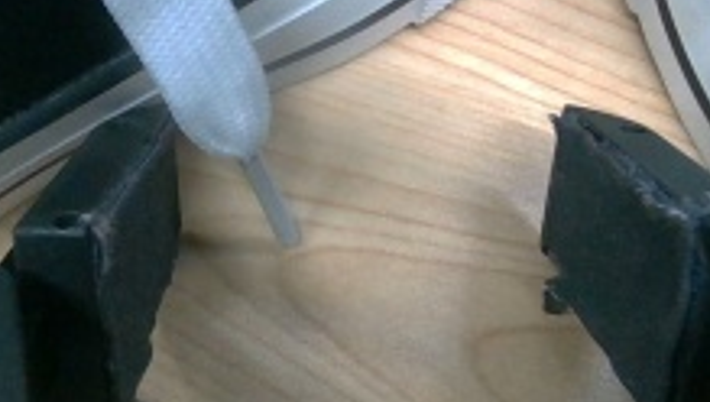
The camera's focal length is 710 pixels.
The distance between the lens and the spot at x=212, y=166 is 4.5 inches.
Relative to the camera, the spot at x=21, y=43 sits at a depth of 2.8 inches.
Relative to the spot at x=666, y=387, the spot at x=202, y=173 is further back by 1.5 inches.
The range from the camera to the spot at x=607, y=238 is 3.2 inches.
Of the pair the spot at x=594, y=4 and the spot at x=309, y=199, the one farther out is the spot at x=594, y=4.
